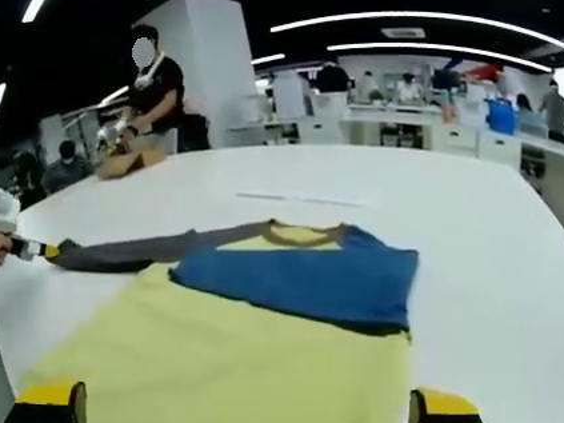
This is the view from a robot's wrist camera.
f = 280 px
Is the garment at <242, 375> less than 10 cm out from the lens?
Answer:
no
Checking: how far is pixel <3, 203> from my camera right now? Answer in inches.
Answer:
11.9 in
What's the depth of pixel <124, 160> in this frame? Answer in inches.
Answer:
48.6 in
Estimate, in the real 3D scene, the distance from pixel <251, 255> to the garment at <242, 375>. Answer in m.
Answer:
0.179 m
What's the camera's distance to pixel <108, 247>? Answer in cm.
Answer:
45.9 cm
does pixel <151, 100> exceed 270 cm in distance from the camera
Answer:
no
